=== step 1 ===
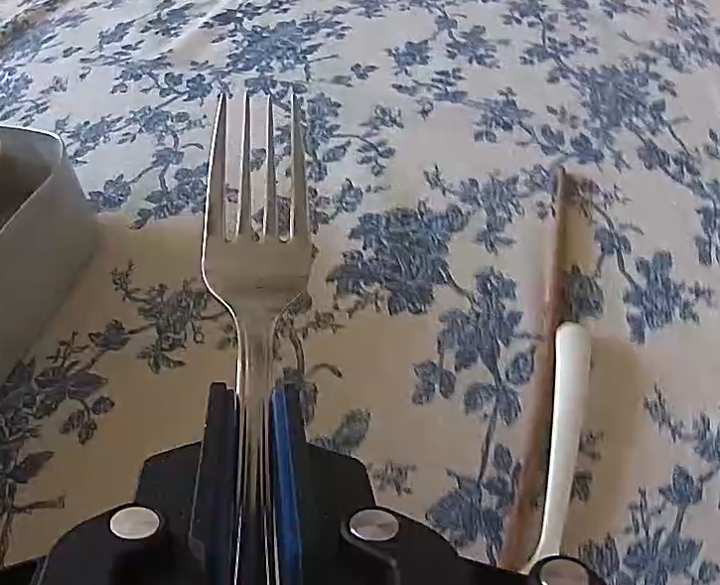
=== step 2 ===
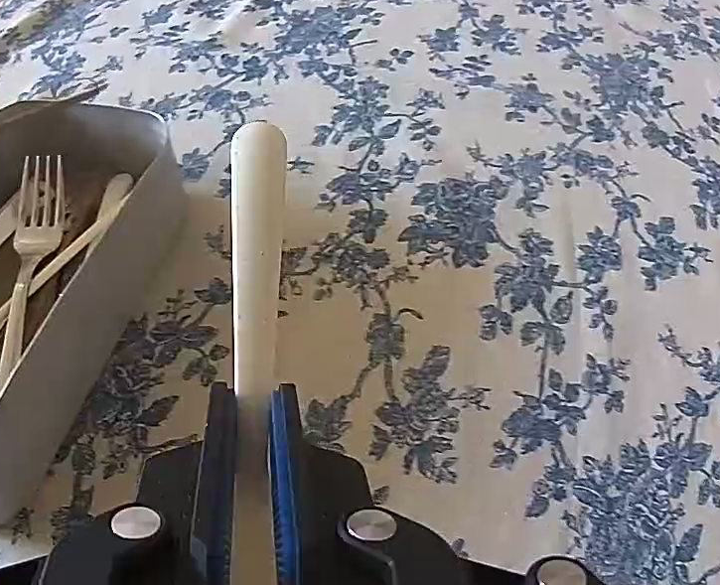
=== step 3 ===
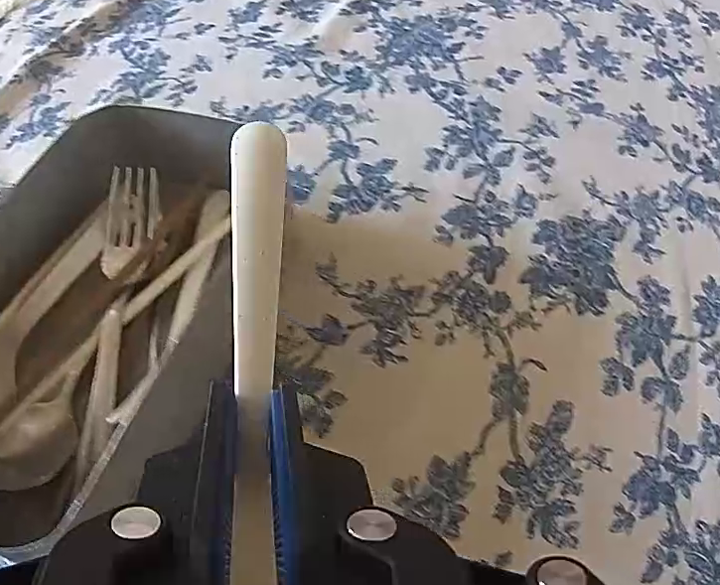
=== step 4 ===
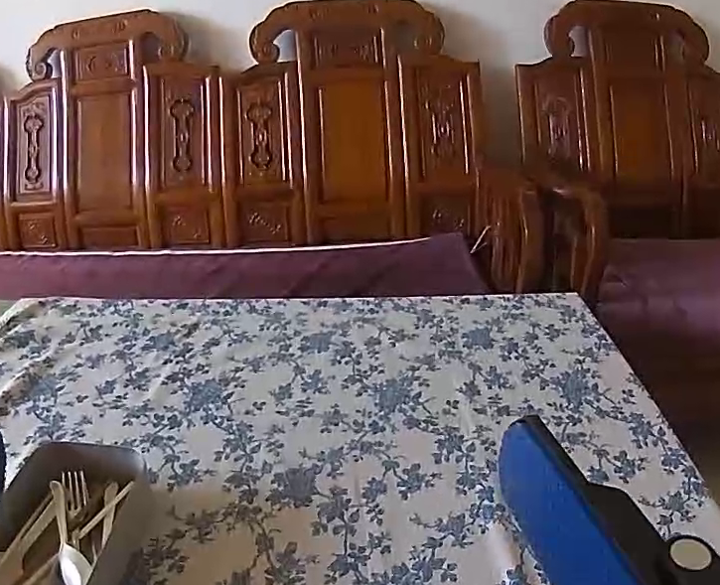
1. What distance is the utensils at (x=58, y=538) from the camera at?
47cm
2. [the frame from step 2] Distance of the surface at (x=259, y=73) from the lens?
39cm
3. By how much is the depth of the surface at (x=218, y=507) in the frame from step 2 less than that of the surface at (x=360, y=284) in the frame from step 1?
17cm
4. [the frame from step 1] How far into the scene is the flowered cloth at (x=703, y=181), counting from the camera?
29cm
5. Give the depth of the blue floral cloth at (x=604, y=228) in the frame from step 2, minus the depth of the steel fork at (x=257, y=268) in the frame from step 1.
16cm
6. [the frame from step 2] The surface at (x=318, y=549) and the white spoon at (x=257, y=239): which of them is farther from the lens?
the white spoon at (x=257, y=239)
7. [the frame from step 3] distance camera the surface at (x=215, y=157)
29cm
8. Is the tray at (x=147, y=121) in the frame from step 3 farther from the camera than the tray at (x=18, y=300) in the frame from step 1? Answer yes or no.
yes
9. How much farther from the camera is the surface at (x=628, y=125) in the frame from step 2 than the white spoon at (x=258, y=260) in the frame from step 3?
22cm
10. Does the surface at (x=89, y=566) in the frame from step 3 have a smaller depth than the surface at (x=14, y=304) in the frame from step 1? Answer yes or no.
yes
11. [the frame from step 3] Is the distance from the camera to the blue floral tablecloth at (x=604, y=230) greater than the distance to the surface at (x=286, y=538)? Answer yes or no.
yes
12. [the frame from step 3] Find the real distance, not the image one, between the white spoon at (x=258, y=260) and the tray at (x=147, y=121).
19cm
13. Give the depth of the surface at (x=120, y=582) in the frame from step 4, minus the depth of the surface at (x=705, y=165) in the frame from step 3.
12cm
